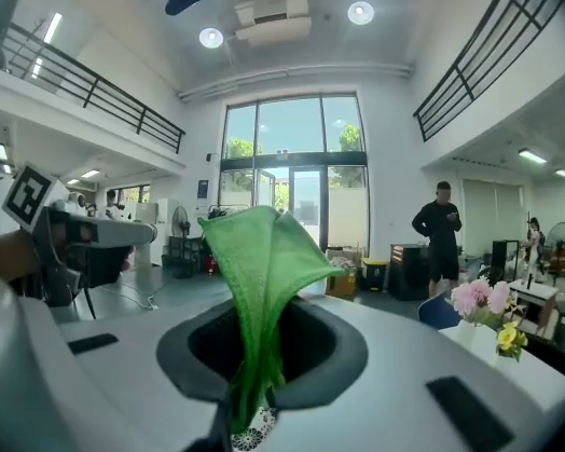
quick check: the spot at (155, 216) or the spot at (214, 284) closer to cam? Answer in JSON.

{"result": "spot at (214, 284)"}

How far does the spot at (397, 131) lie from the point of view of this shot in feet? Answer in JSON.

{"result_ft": 8.9}

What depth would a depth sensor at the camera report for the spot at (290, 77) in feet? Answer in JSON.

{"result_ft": 9.7}

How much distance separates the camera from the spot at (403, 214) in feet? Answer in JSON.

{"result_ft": 9.1}

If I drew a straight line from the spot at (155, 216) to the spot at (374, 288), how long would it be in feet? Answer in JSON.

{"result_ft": 16.0}

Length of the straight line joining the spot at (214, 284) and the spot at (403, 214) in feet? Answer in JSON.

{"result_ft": 12.1}

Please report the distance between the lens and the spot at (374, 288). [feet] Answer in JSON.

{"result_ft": 8.4}

